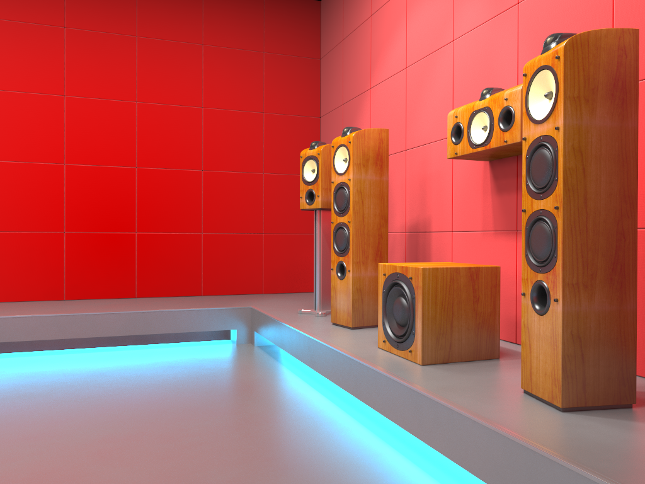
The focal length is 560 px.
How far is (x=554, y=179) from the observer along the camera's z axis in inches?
60.1

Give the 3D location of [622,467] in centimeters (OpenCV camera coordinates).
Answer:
(61, 46, 114)

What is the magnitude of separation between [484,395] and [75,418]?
61.9 inches

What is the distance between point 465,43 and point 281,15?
231cm

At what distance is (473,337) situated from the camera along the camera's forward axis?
212cm

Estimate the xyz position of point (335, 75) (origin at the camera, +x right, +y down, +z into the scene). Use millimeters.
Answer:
(103, -1329, 4474)

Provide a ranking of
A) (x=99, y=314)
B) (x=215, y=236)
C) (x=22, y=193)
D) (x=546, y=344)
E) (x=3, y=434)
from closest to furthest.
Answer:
1. (x=546, y=344)
2. (x=3, y=434)
3. (x=99, y=314)
4. (x=22, y=193)
5. (x=215, y=236)

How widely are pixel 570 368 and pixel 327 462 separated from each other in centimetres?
80

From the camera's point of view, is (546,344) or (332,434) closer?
(546,344)

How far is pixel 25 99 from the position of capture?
158 inches

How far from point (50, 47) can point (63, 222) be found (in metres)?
1.27

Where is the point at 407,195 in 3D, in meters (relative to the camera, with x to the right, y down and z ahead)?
(0.52, -0.28, 3.37)

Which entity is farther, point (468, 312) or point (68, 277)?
point (68, 277)

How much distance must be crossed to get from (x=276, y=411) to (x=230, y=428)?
0.88 feet

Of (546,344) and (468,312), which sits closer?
(546,344)

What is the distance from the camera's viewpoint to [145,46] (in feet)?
14.1

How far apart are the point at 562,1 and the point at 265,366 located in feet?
7.42

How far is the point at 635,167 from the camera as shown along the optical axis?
1532 mm

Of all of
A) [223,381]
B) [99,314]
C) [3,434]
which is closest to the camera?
[3,434]

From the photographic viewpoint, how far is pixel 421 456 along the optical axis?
1831 millimetres

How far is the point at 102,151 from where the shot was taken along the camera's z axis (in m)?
4.19

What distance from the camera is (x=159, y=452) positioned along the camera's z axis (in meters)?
1.86

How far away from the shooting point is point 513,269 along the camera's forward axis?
248 centimetres
